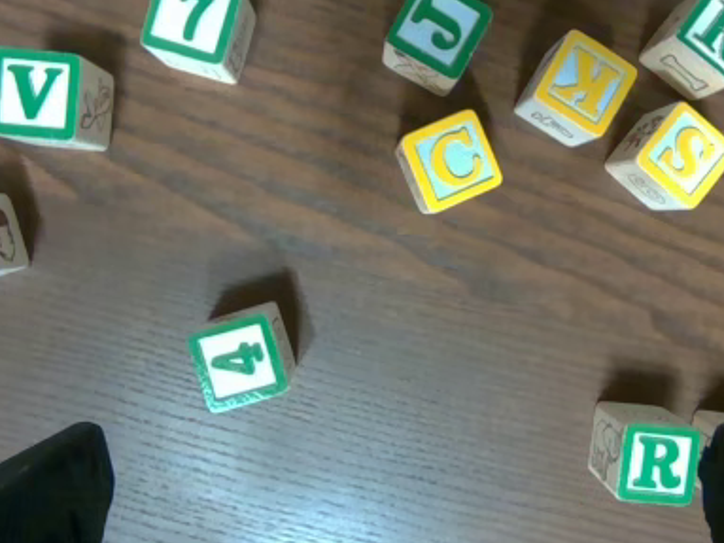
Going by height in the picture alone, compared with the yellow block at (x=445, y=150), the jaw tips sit lower.
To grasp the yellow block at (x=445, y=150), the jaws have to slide right.
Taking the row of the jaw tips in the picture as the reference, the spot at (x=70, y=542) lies below it.
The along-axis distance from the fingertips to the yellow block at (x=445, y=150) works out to 14.3 cm.
